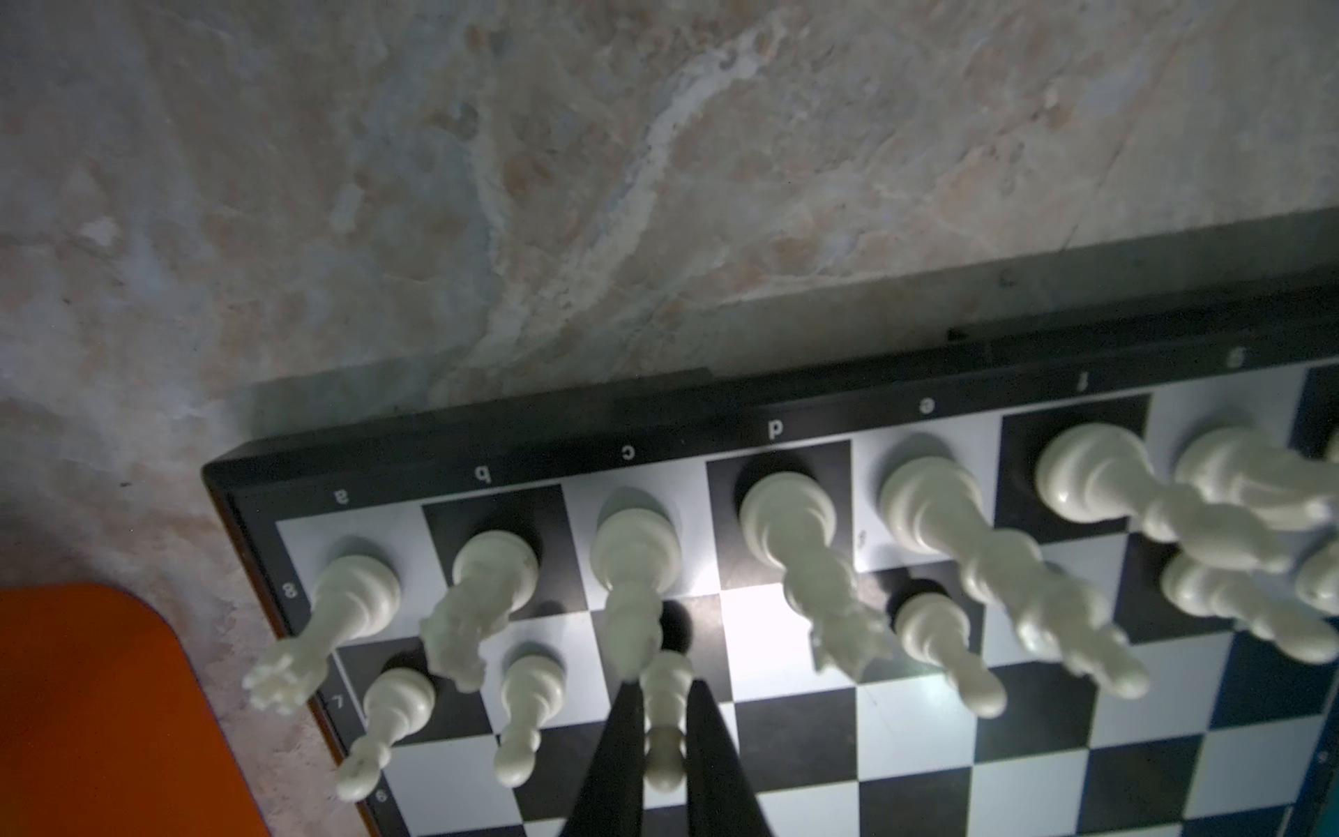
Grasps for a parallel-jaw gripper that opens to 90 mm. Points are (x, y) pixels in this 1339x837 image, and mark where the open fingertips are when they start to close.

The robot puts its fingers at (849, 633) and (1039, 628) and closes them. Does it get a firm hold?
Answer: Yes

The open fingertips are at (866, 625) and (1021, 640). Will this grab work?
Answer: Yes

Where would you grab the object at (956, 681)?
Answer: [[842, 675], [1043, 591]]

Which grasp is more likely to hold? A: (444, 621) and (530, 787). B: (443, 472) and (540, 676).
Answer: B

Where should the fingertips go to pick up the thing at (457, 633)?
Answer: [[408, 522], [568, 635]]

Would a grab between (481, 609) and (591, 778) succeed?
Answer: No

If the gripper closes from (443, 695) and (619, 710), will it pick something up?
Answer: Yes

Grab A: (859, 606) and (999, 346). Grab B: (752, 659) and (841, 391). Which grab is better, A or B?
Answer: B

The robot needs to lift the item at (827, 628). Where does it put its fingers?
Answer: [[725, 561], [865, 512]]

